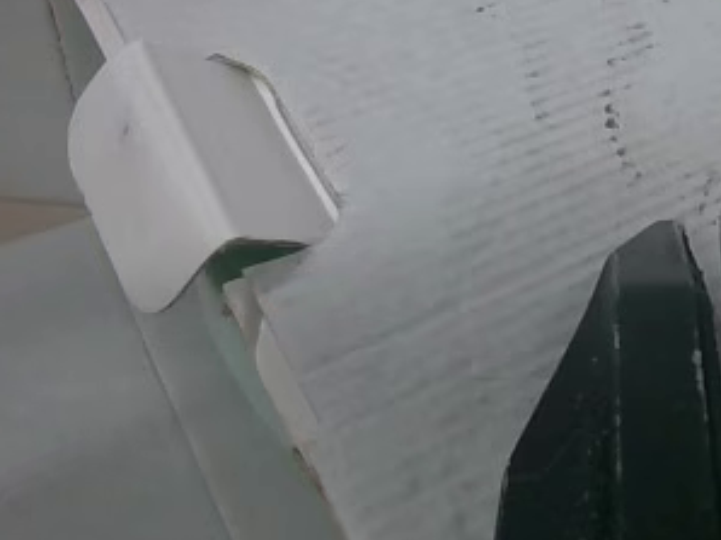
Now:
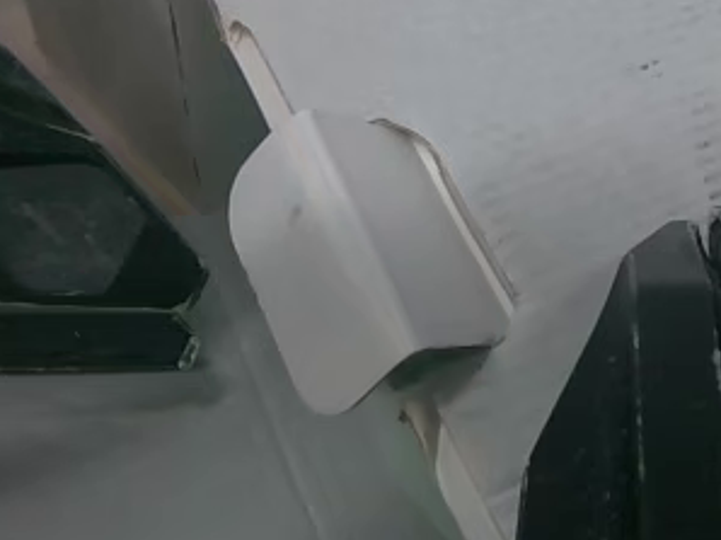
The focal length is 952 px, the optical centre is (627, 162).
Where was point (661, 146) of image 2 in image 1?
[490, 77]
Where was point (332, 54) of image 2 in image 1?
[173, 4]
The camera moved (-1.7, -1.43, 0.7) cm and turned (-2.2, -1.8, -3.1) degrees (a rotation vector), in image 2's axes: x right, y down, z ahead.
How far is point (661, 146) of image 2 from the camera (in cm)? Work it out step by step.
Match in image 1: (490, 77)
Lens distortion: small
Without the rotation = (490, 77) rotated by (2.2, 1.8, 3.1) degrees = (526, 34)
Shift in x = 526 - 661 = -135 px
Pixels from centre = 526 - 627 = -101 px
Depth = (focal length * move right - pixels from centre * move ahead) / shift = (952 * (-1.7) - (-101) * 0.7) / (-135) = (-1618.4 - (-70.7)) / (-135) = -1547.7 / (-135) = 11.5 cm
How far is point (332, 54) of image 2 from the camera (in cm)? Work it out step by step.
Match in image 1: (173, 4)
Lens distortion: small
Without the rotation = (173, 4) rotated by (2.2, 1.8, 3.1) degrees = (216, -55)
Shift in x = 216 - 332 = -116 px
Pixels from centre = 216 - 627 = -411 px
Depth = (focal length * move right - pixels from centre * move ahead) / shift = (952 * (-1.7) - (-411) * 0.7) / (-116) = (-1618.4 - (-287.7)) / (-116) = -1330.7 / (-116) = 11.5 cm
